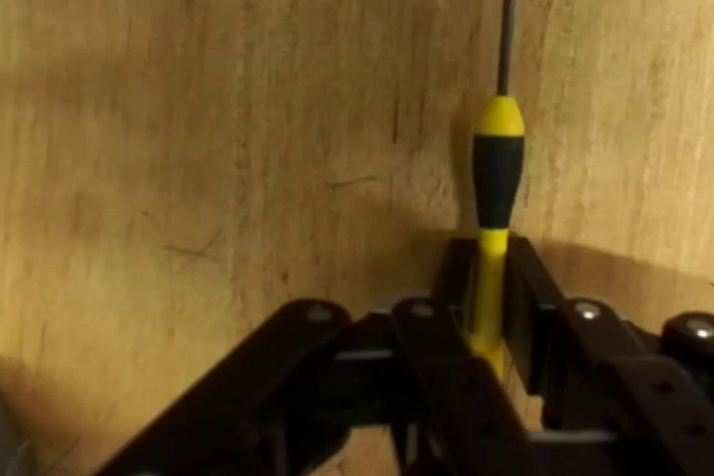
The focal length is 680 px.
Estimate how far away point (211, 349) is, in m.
0.17
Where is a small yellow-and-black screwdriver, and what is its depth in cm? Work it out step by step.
Pixel: (500, 125)
Endpoints: (473, 176), (520, 178)
Span in the image = sqrt((520 - 473)**2 + (178 - 176)**2) = 47 px
Actual span ~ 1.1 cm
Distance = focal length * actual span / span in the image = 680 * 1.1 / 47 = 15.9 cm
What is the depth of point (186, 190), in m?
0.17
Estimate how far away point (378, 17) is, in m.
0.16
